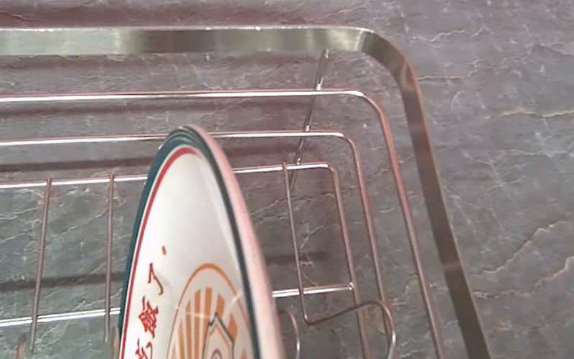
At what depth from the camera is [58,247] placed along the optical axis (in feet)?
0.834

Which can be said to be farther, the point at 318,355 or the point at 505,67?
the point at 505,67

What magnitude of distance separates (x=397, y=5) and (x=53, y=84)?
0.245 meters

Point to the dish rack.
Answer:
(419, 136)

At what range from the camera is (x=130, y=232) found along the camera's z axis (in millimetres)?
263

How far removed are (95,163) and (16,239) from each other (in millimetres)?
54

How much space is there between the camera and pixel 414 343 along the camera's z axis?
0.877ft

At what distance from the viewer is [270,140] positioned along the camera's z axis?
298mm

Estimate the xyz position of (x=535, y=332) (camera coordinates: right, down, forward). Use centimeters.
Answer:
(13.9, 7.9, 28.1)

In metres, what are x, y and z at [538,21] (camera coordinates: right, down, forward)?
(0.196, -0.117, 0.372)

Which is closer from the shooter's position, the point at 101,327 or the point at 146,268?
the point at 146,268

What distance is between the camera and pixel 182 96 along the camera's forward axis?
0.291 metres

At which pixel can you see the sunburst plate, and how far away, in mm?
[186, 352], 165 mm

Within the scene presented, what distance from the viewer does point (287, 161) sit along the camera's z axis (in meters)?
0.295

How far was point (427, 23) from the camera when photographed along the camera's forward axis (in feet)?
1.160

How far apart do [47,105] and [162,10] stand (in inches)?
3.78

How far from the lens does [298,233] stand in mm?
279

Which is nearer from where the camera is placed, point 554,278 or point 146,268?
point 146,268
